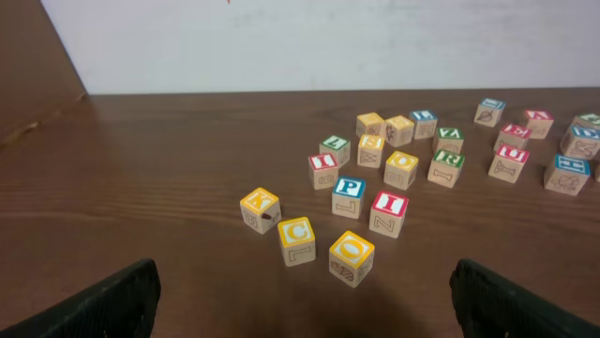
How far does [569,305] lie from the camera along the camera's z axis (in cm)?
24.0

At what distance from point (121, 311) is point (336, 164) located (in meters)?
0.291

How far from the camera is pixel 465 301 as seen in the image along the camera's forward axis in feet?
0.270

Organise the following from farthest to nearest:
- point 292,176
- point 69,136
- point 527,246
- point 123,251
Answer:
point 69,136 > point 292,176 > point 123,251 > point 527,246

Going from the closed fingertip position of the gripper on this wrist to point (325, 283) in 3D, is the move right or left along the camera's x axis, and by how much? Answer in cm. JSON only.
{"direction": "right", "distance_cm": 2.2}

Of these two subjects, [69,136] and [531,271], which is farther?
[69,136]

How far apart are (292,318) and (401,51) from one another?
1.577ft

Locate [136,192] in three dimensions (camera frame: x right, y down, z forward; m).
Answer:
(-0.210, 0.029, 0.384)

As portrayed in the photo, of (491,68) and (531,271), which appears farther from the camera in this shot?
(491,68)

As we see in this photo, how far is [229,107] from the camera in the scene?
56.0cm

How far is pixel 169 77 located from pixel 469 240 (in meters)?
0.595

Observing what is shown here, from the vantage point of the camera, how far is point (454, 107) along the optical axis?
1.686 feet

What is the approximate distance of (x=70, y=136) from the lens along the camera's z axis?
50.9 centimetres

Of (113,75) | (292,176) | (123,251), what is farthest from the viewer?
(113,75)

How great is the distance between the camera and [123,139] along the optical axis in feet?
1.609

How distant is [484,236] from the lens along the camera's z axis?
0.981ft

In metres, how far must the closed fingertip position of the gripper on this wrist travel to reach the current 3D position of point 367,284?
0.192

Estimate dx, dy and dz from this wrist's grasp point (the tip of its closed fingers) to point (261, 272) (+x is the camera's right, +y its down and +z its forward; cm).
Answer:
(-3.7, 6.2, 18.6)

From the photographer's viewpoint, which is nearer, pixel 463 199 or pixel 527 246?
pixel 527 246

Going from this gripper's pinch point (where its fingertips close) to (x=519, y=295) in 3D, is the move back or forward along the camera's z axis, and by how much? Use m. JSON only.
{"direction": "back", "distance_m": 0.028}

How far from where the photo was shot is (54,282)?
0.284 metres

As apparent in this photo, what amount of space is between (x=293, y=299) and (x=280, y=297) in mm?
12

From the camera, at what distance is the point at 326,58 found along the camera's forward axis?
56.2 cm

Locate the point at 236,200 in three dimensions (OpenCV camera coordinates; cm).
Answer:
(-7.8, 3.7, 36.0)

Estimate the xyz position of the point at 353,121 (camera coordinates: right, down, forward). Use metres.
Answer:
(0.083, -0.077, 0.492)

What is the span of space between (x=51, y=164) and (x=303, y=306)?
435 millimetres

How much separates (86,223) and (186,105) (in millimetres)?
299
